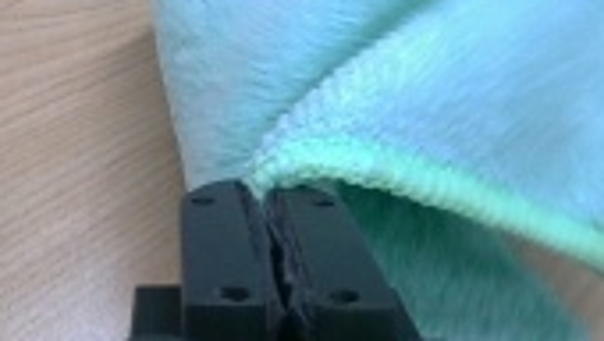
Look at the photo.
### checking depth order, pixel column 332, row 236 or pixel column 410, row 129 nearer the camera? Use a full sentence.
Out of pixel column 332, row 236 and pixel column 410, row 129, closest to the camera is pixel column 332, row 236.

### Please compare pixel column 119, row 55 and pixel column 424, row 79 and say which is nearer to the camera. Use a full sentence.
In the comparison between pixel column 119, row 55 and pixel column 424, row 79, the closer to the camera is pixel column 424, row 79.

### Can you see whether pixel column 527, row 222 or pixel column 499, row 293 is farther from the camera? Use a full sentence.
Out of pixel column 527, row 222 and pixel column 499, row 293, the one further from the camera is pixel column 499, row 293.

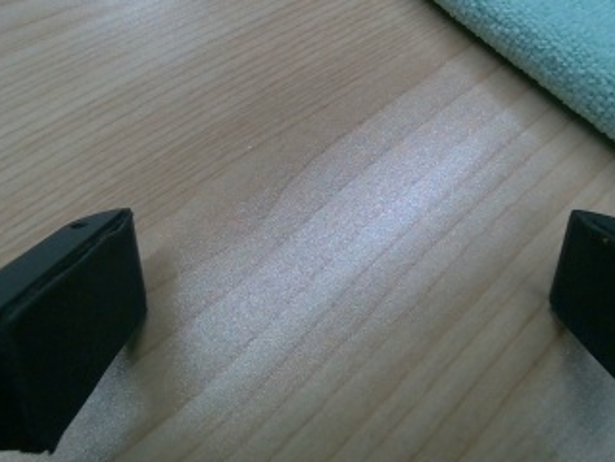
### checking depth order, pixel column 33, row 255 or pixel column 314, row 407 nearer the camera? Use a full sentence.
Out of pixel column 33, row 255 and pixel column 314, row 407, closest to the camera is pixel column 33, row 255.

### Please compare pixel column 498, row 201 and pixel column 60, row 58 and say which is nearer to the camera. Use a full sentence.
In the comparison between pixel column 498, row 201 and pixel column 60, row 58, the closer to the camera is pixel column 498, row 201.

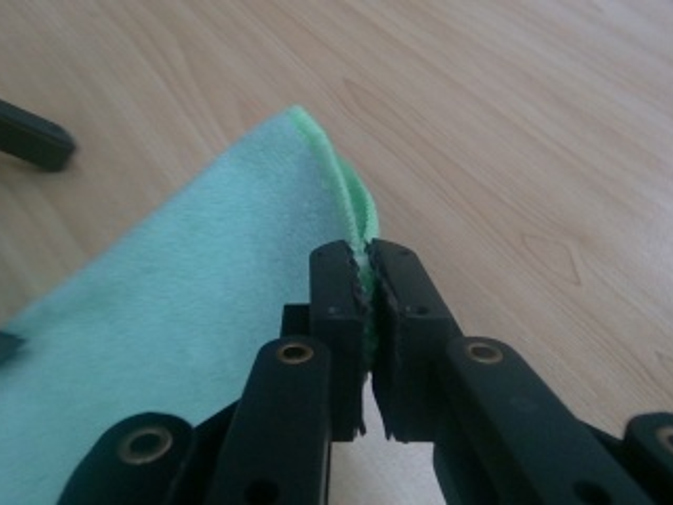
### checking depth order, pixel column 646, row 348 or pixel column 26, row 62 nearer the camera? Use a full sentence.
Out of pixel column 646, row 348 and pixel column 26, row 62, closest to the camera is pixel column 646, row 348.

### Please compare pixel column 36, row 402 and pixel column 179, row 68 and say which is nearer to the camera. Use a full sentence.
In the comparison between pixel column 36, row 402 and pixel column 179, row 68, the closer to the camera is pixel column 36, row 402.

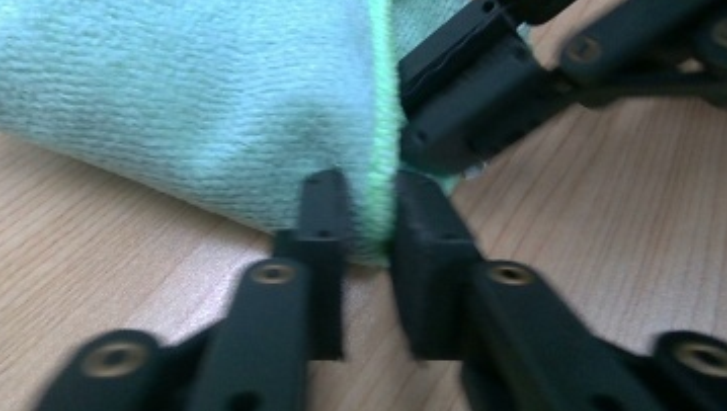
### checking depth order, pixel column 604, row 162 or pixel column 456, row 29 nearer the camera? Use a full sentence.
Out of pixel column 604, row 162 and pixel column 456, row 29, closest to the camera is pixel column 456, row 29.

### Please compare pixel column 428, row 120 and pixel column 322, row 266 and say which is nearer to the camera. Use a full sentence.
In the comparison between pixel column 428, row 120 and pixel column 322, row 266, the closer to the camera is pixel column 322, row 266.

